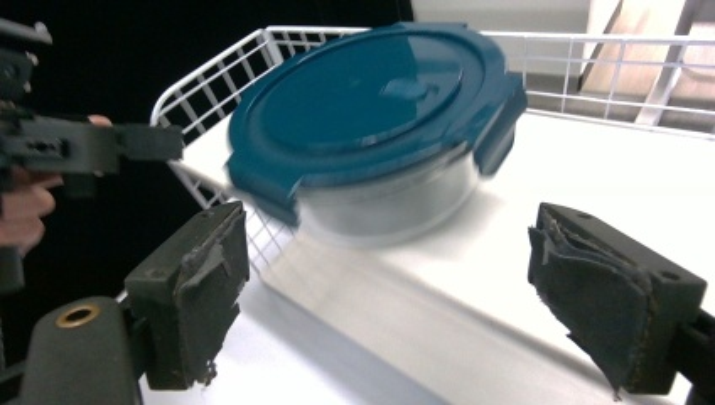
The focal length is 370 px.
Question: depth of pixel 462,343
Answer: 0.336m

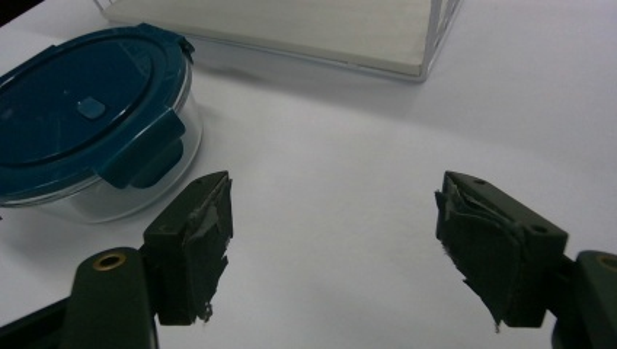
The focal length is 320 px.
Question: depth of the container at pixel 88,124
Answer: 0.172m

